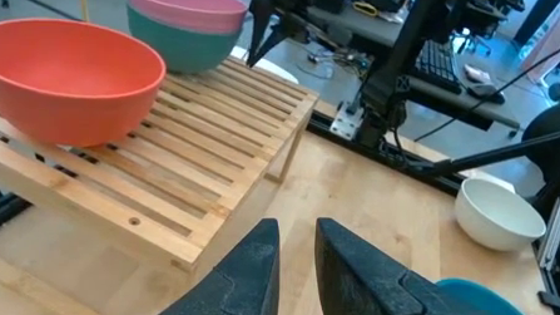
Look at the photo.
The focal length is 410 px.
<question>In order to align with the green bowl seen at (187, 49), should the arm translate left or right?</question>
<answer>left</answer>
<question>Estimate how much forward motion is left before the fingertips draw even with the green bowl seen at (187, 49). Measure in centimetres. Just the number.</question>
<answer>40.6</answer>
